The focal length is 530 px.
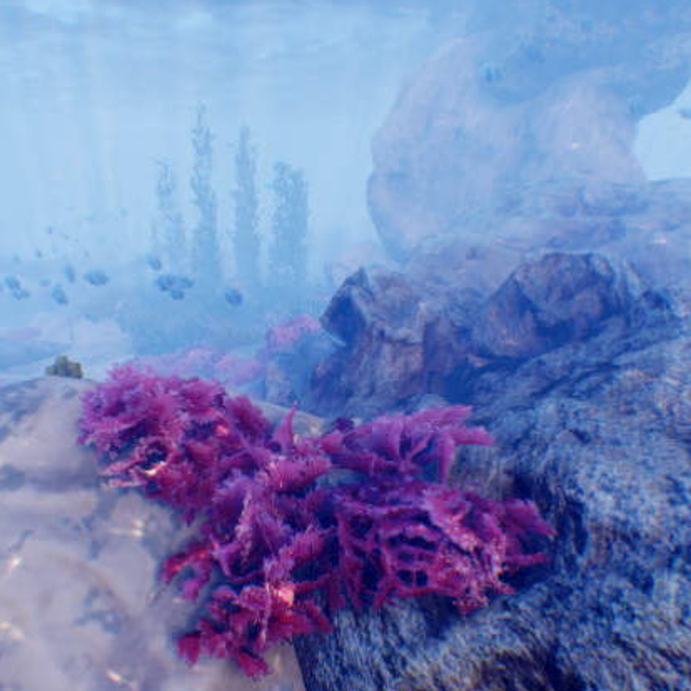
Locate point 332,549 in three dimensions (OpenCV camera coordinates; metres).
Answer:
(-0.11, 1.66, 4.16)

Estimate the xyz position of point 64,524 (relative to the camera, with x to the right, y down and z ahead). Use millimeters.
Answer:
(-2182, 1398, 3857)

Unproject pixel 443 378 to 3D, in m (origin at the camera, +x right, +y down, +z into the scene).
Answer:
(1.41, 0.53, 8.03)

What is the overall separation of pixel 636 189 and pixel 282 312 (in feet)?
36.5

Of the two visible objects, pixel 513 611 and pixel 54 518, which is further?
pixel 54 518

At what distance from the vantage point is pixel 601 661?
3130 millimetres

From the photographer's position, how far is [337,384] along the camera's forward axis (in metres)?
7.87

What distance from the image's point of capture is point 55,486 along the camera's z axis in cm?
402

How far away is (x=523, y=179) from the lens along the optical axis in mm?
19198

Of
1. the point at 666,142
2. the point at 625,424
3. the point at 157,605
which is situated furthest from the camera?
the point at 666,142

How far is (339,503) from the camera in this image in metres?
4.10

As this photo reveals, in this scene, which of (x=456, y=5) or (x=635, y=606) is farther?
(x=456, y=5)

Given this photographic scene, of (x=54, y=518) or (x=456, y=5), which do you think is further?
(x=456, y=5)

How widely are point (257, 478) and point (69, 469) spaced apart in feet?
5.11

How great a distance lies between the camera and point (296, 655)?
151 inches

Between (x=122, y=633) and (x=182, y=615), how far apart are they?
437mm

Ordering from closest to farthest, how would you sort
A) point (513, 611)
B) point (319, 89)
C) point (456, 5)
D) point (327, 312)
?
point (513, 611) → point (327, 312) → point (456, 5) → point (319, 89)

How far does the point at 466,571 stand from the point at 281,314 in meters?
15.5

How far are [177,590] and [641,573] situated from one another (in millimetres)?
3209

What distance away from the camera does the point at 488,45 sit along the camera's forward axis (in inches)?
843

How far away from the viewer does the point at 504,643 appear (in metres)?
3.39

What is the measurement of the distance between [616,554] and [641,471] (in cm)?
73

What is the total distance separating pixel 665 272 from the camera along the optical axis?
1142cm
